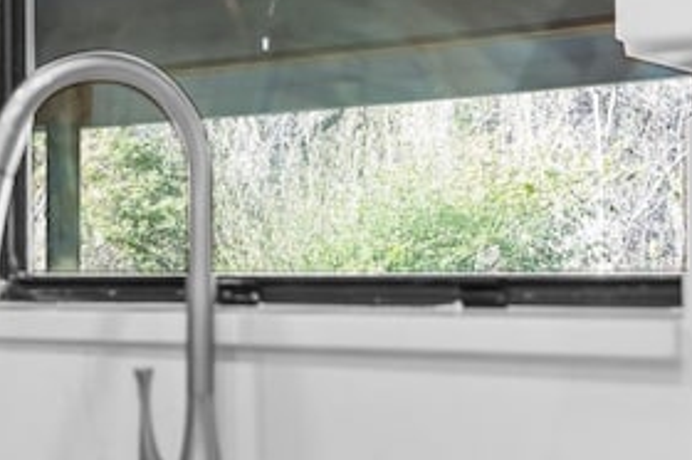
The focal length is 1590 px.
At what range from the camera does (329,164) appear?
65.0 inches

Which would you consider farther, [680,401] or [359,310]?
[359,310]

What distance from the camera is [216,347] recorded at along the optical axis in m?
1.51

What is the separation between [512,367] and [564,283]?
5.5 inches

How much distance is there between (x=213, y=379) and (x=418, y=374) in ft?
0.61

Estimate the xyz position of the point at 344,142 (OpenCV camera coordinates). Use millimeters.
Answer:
(-2, -90, 1644)

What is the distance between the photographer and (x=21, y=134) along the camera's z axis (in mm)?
1307

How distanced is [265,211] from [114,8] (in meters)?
0.34

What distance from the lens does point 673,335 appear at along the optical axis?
1.28m

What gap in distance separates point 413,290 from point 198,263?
24 cm

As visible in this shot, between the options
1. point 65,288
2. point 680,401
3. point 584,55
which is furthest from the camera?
point 65,288

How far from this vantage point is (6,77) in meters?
1.86

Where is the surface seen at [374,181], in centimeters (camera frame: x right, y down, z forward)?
(3, -5, 162)

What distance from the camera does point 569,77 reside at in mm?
1511

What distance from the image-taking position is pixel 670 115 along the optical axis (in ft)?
4.79

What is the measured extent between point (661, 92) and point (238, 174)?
47cm

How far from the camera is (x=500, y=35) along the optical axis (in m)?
1.55

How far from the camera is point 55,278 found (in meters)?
1.80

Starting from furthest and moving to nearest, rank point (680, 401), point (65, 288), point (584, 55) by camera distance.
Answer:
1. point (65, 288)
2. point (584, 55)
3. point (680, 401)

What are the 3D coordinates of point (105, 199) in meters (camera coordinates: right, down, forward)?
(-0.28, -0.04, 1.83)

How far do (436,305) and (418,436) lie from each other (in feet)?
0.53
